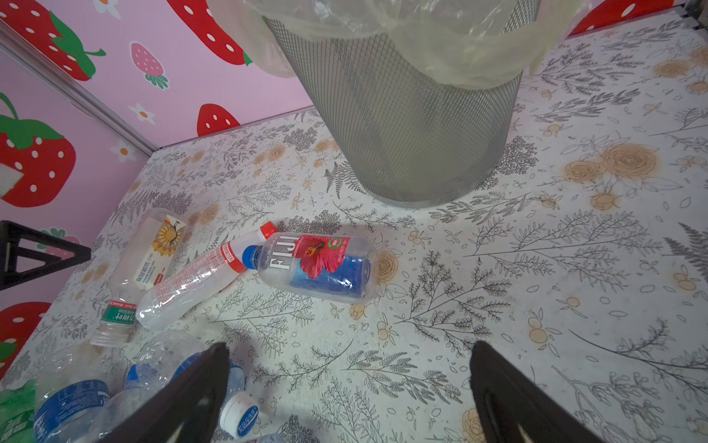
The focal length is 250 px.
What's nearer the camera in this picture, the point at column 259, row 307 or the point at column 530, row 17?
Answer: the point at column 530, row 17
The point at column 259, row 307 from the point at column 106, row 395, distance?
Answer: 23.5 centimetres
Which has the larger distance to the camera, the point at column 172, row 257 or the point at column 106, row 395?
Answer: the point at column 172, row 257
Depth reading at the point at column 582, row 158?
Answer: 28.0 centimetres
camera to the point at column 114, row 163 distance pls
Answer: 70.5 centimetres
From this vantage point, how far off is the point at column 324, row 346?
Answer: 28.2 centimetres
Straight-line distance, the point at column 530, row 17 to the point at column 582, row 158?
Answer: 21.1 centimetres
